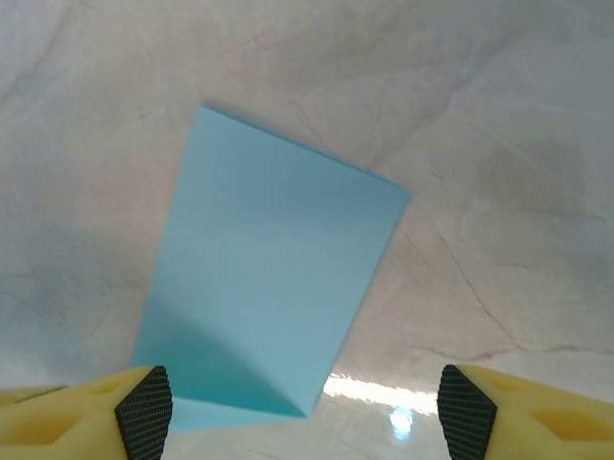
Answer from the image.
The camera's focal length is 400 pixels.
Query: Report the depth value at pixel (313, 235). No need to be exact. Tell me briefly.
Result: 156 millimetres.
Query: Please compute the straight-line distance between pixel (190, 24) and pixel (532, 119). No need to be exact. Tell me briefly.
Result: It's about 139 millimetres.
Query: How long would a straight line from pixel (110, 268) to pixel (483, 171) be? No need to be exact. Tell me briefly.
Result: It's about 187 millimetres.
